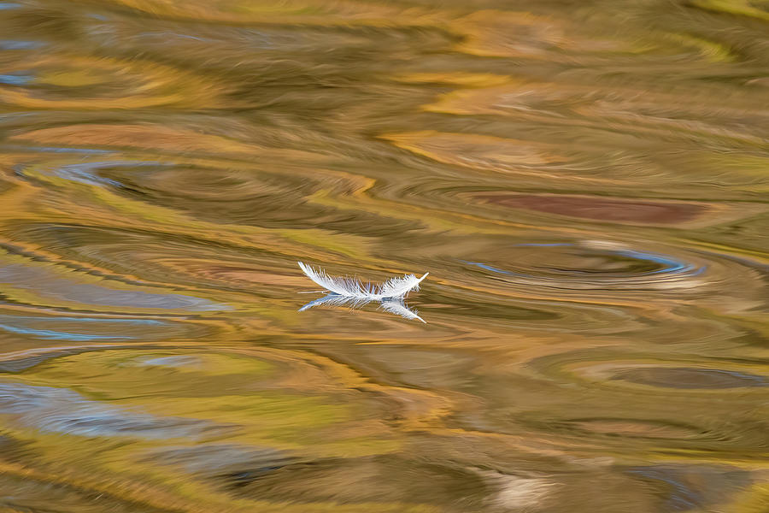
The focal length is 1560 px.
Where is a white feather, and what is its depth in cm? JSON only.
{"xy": [361, 287], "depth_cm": 91.2}
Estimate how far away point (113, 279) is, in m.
0.918
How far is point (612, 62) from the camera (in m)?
1.195
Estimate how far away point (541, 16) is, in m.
1.224
